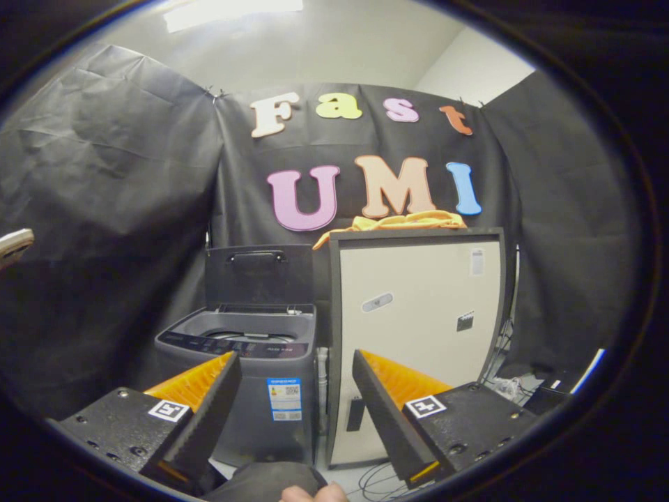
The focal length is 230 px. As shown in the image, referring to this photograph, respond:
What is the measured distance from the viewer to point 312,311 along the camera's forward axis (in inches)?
25.18

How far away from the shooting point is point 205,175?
0.754 metres

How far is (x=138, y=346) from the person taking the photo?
41.5 centimetres

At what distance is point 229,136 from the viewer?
0.886 m

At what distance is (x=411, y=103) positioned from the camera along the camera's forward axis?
36.80 inches

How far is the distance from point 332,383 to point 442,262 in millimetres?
317

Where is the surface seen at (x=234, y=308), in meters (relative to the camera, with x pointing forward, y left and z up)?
(0.637, 0.306, -0.205)

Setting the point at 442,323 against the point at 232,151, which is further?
the point at 232,151

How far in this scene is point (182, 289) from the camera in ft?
2.109

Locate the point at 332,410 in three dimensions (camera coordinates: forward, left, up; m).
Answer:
(0.346, -0.011, -0.357)

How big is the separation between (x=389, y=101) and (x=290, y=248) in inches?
40.85

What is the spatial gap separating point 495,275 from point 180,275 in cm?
89.8

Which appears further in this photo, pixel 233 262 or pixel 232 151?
pixel 232 151

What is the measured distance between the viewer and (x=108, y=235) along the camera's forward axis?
34.2cm

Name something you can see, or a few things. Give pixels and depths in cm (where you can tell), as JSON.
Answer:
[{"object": "washing machine", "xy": [241, 376]}, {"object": "taller cabinet", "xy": [416, 334], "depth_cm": 37.0}, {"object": "clothes", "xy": [401, 223]}]

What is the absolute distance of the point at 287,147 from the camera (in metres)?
0.912

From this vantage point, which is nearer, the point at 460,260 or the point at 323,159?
the point at 460,260

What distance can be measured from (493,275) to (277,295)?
0.575 m
